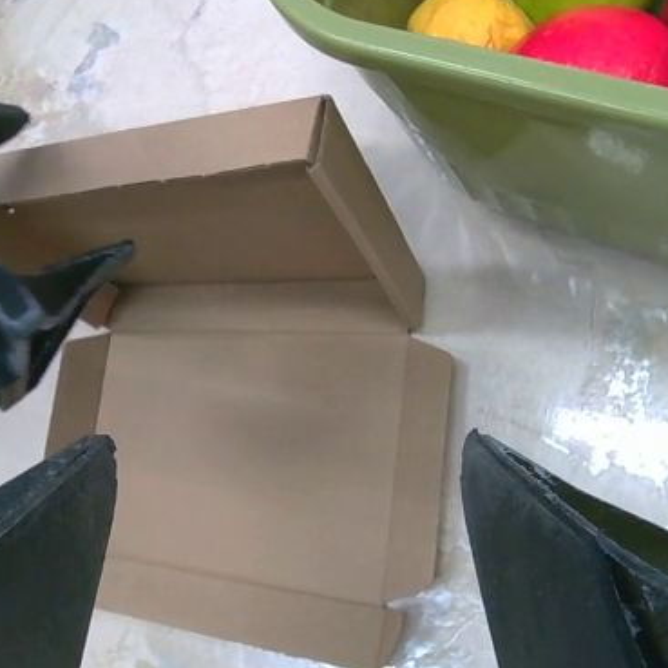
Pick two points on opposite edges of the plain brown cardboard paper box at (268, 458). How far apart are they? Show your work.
True size ≈ 25.6 cm
Edge pixels: (137, 130), (351, 666)
Apparent size = √((351 - 137)² + (666 - 130)²) = 577 px
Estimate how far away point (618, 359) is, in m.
0.31
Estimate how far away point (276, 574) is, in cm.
35.9
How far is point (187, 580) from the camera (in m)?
0.38
